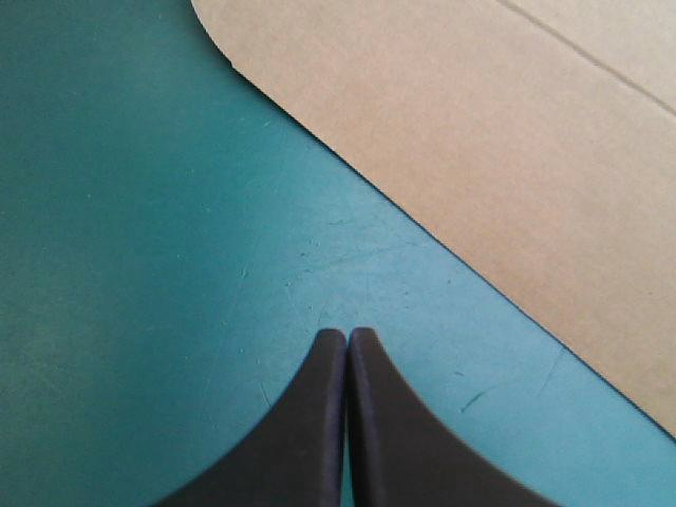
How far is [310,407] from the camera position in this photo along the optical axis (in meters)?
0.09

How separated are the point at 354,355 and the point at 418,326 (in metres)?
0.13

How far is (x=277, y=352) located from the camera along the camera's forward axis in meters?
0.23

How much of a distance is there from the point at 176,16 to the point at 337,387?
25.2 cm

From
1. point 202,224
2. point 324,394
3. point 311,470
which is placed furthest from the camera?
point 202,224

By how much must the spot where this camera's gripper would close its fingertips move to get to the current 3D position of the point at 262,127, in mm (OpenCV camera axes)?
(-38, -83, 136)

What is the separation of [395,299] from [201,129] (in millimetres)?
128

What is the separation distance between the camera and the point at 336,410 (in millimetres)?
87

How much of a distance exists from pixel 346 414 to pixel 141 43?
0.803 ft

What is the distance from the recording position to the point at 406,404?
0.283 ft

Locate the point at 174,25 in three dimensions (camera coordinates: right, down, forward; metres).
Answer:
(-0.086, -0.108, 0.280)

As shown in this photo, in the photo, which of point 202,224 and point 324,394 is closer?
point 324,394

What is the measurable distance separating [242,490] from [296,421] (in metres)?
0.02

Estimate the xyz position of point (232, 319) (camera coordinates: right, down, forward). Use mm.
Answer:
(-46, 40, 233)

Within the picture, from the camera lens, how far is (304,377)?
9.5 cm

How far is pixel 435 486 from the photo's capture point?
0.06 meters

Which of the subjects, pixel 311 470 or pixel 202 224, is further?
pixel 202 224

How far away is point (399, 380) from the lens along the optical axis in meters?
0.09

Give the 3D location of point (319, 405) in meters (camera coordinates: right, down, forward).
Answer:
(-0.003, 0.029, 0.086)

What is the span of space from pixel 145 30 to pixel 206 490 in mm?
273

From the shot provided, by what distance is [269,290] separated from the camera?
0.772 ft

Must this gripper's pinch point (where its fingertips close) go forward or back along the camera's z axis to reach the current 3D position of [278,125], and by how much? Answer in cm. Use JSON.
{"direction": "forward", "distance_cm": 13.6}

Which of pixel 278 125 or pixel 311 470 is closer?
pixel 311 470

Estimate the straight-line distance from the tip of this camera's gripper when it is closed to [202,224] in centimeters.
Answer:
14.5

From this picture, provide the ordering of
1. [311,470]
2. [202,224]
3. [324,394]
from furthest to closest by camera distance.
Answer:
[202,224] > [324,394] > [311,470]

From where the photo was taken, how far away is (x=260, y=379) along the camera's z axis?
0.23 m
